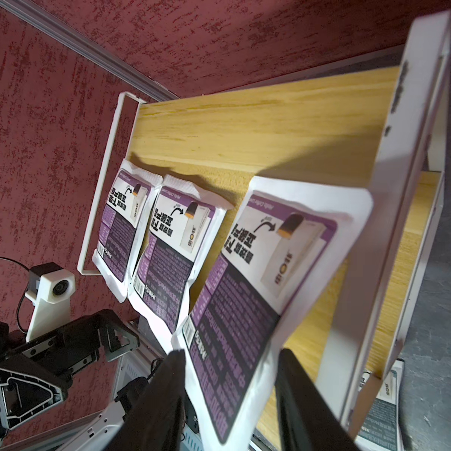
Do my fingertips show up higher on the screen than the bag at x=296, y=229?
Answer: No.
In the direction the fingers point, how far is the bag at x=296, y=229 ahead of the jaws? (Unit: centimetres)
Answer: 3 centimetres.
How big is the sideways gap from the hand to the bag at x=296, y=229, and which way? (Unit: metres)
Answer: Right by 0.03 metres.
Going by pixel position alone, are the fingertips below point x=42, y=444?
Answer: No.
